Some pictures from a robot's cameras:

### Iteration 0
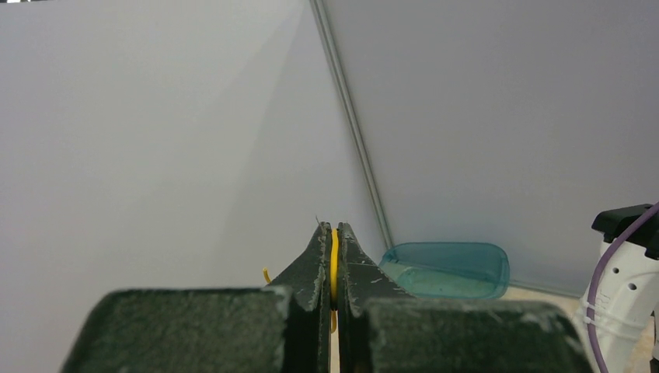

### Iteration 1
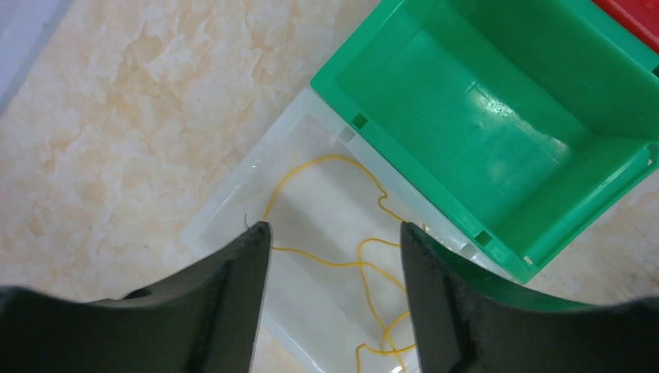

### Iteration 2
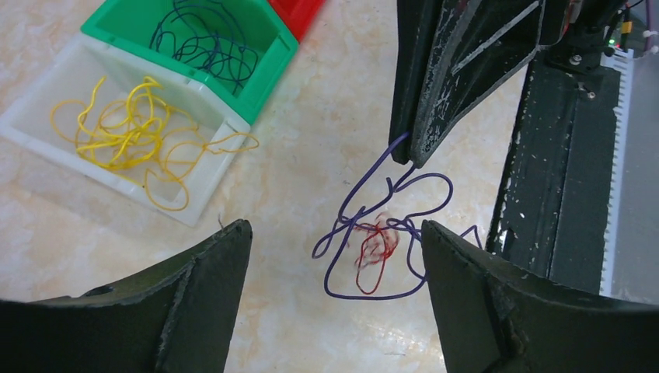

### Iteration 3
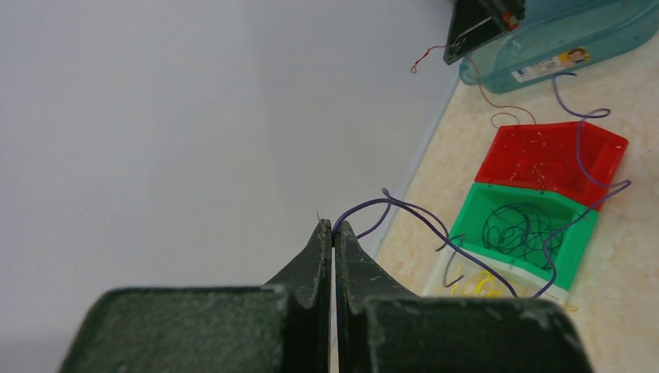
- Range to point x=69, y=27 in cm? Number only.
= 52.0
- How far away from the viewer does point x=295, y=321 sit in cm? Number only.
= 4.2
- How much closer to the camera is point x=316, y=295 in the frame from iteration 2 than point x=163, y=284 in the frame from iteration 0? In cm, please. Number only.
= 35.6
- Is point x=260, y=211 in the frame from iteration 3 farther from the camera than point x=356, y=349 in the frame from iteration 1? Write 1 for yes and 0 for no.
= 1
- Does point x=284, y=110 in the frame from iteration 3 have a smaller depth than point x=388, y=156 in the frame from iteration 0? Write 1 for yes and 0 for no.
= 1
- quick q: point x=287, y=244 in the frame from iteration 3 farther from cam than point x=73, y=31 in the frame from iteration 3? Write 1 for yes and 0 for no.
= 1
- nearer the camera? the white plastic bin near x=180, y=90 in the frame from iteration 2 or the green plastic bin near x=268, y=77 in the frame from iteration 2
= white plastic bin
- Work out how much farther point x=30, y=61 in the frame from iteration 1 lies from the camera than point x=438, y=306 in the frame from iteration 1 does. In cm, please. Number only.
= 21.7
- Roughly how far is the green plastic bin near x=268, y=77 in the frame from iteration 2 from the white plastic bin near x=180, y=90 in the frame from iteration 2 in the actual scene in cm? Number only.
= 9.4
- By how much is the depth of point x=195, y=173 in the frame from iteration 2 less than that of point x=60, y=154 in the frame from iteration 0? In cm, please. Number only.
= 24.0
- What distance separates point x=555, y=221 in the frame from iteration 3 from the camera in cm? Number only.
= 53.1
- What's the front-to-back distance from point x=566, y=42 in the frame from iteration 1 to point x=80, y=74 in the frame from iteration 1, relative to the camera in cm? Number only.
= 11.9
